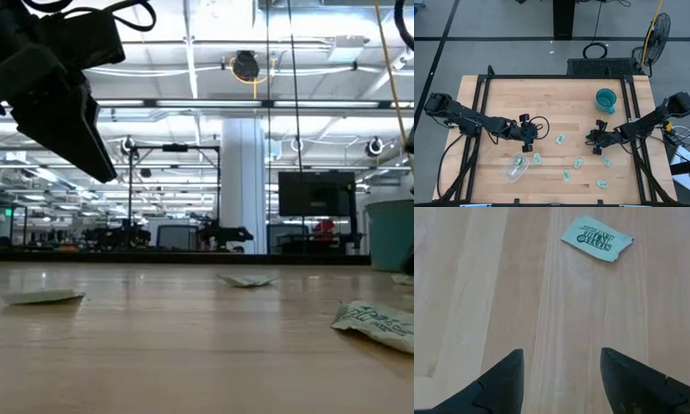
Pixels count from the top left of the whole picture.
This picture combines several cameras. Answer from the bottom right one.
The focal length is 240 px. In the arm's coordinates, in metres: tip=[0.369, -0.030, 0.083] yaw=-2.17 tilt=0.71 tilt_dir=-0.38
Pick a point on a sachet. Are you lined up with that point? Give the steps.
Sachet: at (597, 239)
Where the gripper would land, going straight down: (572, 375)
Error right in the picture ≈ 0.030 m
Error up in the picture ≈ 0.122 m
Picture right, in the arm's axes = (cos(yaw), sin(yaw)) = (cos(-2.17), sin(-2.17)) = (-0.564, -0.826)
Picture up, in the arm's axes = (-sin(yaw), cos(yaw)) = (0.826, -0.564)
Move = error right × picture right + error up × picture up = 0.030 × (-0.564, -0.826) + 0.122 × (0.826, -0.564) = (0.084, -0.094) m
New position = tip + move = (0.369, -0.030) + (0.084, -0.094) = (0.453, -0.124) m
Length of the move = √(0.084² + (-0.094)²) = 0.126 m
Lined up (within 0.02 m)? 0.126 ≥ 0.02, so no
